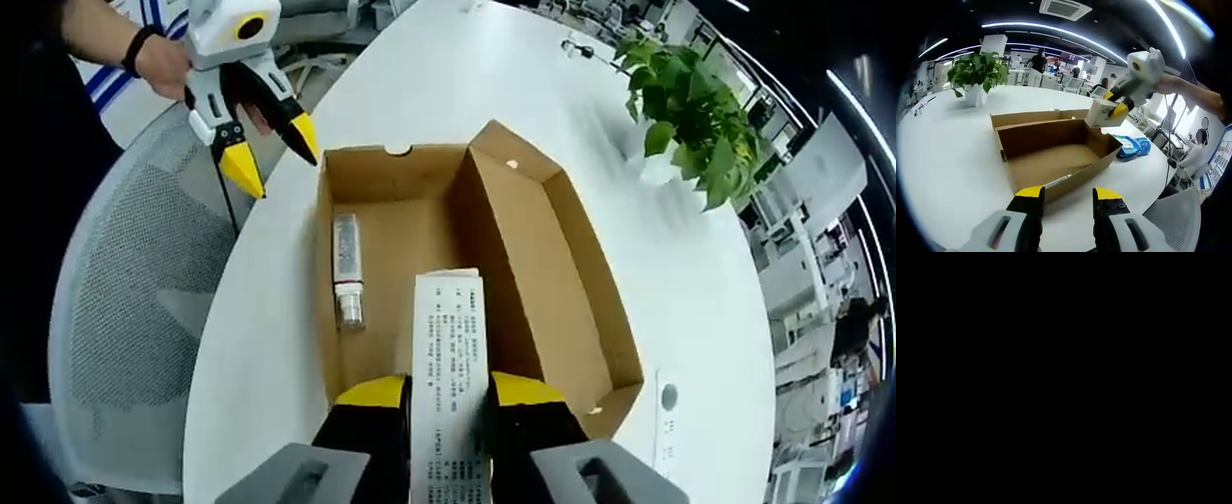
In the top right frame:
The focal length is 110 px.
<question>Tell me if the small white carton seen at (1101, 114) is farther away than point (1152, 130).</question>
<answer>no</answer>
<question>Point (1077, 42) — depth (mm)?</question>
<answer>3457 mm</answer>
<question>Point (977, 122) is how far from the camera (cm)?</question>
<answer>31.9 cm</answer>
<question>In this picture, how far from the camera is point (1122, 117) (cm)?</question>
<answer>24.3 cm</answer>
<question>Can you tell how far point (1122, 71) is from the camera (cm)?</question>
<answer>429.8 cm</answer>
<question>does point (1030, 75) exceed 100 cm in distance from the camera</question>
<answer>yes</answer>
